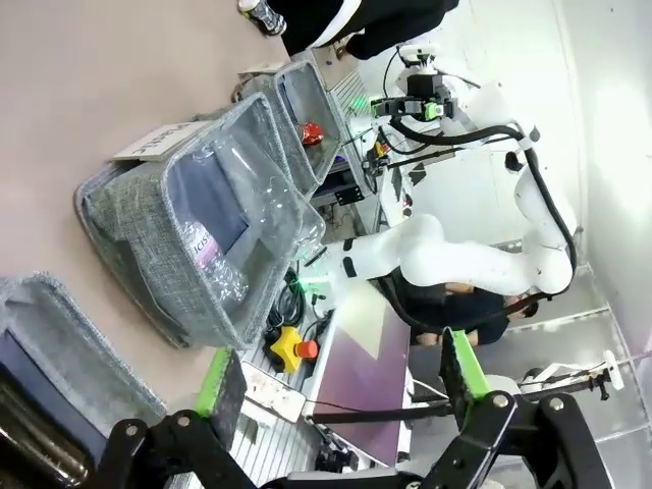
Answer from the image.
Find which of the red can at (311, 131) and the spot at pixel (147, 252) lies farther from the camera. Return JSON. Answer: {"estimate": "red can at (311, 131)"}
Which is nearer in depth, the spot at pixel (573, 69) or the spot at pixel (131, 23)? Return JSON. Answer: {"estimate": "spot at pixel (131, 23)"}
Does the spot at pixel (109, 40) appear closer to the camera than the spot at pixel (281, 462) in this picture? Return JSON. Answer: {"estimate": true}
